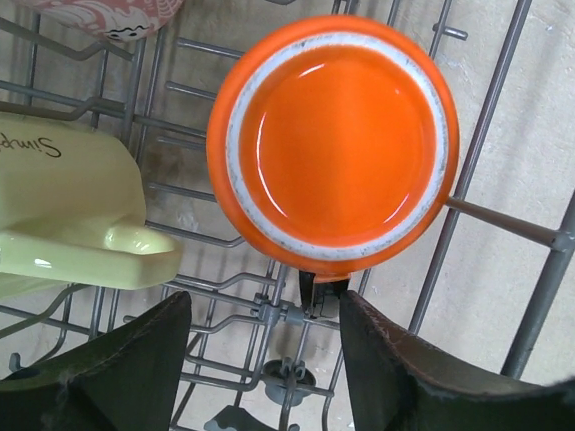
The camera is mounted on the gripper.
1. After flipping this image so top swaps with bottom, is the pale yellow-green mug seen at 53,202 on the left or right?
left
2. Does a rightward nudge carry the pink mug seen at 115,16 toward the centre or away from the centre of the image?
toward the centre
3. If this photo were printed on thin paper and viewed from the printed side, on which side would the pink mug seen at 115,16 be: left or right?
left
